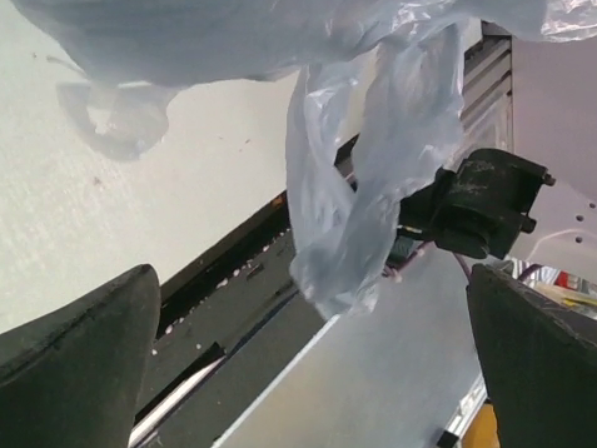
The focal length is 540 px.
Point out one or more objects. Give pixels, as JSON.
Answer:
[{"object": "bag", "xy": [354, 197]}]

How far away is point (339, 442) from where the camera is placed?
590 mm

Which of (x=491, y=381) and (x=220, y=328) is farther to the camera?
(x=220, y=328)

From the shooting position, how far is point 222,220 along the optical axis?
395mm

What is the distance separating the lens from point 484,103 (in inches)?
26.43

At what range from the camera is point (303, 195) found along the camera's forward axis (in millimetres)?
150

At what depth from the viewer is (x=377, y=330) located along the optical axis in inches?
23.51

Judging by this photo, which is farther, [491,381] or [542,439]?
[491,381]

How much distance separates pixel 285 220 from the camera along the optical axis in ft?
1.473

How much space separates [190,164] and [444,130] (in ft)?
0.799

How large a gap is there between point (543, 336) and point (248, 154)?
0.321 metres

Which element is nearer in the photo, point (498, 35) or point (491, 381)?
point (491, 381)

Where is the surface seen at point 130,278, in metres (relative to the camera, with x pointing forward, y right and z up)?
(0.132, -0.040, -0.013)

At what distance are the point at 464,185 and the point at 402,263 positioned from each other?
16.3 cm

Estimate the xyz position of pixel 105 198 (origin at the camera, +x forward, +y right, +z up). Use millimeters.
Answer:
(322, -114, 15)

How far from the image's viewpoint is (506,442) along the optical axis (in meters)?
0.118

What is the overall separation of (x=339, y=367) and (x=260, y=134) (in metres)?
0.273

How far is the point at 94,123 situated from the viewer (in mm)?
306
